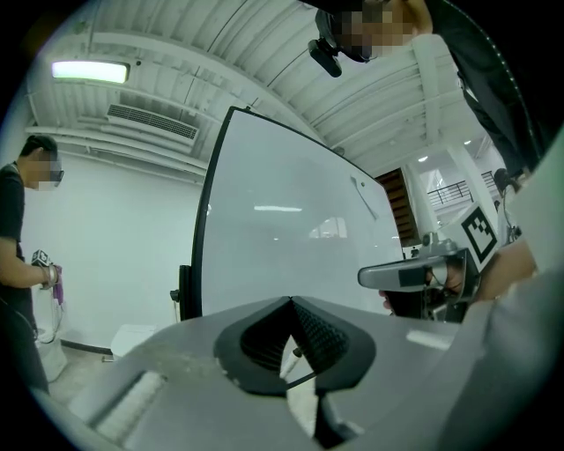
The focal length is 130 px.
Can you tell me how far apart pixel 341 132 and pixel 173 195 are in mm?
2562

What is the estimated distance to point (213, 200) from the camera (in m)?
0.272

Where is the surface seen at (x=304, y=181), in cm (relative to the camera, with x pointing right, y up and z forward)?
(7.0, 15.4, 43.7)

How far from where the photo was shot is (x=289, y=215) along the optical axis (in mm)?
364

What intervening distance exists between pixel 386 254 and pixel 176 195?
2476mm

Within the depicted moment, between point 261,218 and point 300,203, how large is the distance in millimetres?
139

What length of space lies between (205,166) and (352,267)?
203.9cm

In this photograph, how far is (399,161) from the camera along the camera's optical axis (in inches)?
70.60

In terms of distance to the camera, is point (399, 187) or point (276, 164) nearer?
point (276, 164)

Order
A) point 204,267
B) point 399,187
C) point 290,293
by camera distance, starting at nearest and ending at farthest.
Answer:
point 204,267 < point 290,293 < point 399,187

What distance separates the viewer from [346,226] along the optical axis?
0.489m

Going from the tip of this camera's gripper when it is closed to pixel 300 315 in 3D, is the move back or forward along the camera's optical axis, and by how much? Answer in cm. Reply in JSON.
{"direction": "back", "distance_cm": 1.9}

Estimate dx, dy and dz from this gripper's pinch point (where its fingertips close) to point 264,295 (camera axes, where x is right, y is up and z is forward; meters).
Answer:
(-0.050, -0.097, 0.160)

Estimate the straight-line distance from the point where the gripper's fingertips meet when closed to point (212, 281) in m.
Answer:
0.193

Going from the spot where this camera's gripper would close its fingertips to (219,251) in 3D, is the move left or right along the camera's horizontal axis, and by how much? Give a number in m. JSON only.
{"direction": "left", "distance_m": 0.137}

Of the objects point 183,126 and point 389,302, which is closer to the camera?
point 389,302

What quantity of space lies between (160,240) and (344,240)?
82.78 inches

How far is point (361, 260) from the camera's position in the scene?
487 millimetres

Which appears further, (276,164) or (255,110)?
(255,110)

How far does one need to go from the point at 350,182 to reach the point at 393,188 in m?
2.782

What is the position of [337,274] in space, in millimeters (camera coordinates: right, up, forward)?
(174, -153, 398)

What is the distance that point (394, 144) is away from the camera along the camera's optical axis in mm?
1569

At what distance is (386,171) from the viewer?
6.695 ft

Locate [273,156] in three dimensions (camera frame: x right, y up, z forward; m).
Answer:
(-0.034, 0.231, 0.403)

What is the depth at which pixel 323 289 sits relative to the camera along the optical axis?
35.5cm

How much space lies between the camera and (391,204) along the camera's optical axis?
8.147 ft

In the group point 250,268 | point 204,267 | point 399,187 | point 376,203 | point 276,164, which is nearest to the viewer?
point 204,267
